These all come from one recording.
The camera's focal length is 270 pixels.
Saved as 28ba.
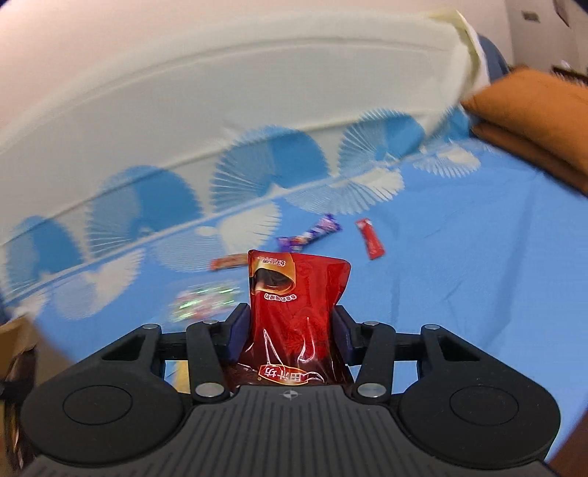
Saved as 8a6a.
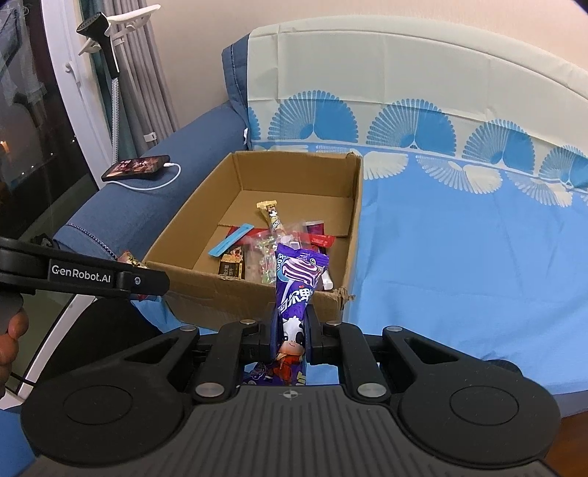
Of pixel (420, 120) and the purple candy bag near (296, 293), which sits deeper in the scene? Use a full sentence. As for pixel (420, 120) and the purple candy bag near (296, 293), the farther away is pixel (420, 120).
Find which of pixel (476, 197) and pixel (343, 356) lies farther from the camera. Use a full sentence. Between pixel (476, 197) and pixel (343, 356), the object deeper in the scene is pixel (476, 197).
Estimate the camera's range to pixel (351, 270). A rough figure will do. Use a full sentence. The range from the camera to pixel (351, 270) is 312mm.
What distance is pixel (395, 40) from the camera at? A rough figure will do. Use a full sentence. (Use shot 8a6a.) Along the camera's viewing axis, pixel (395, 40) is 559mm out.
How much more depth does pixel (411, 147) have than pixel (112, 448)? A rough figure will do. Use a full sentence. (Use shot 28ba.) The distance from the camera to pixel (411, 147) exceeds that to pixel (112, 448) by 609mm.
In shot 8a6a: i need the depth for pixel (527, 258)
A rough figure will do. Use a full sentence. In camera coordinates, pixel (527, 258) has a depth of 414mm.
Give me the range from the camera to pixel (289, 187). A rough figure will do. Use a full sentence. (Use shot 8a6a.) The distance from the camera to pixel (289, 187) is 603mm.
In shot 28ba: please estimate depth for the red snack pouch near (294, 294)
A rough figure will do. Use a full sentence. Seen from the camera, the red snack pouch near (294, 294) lies at a depth of 152mm.
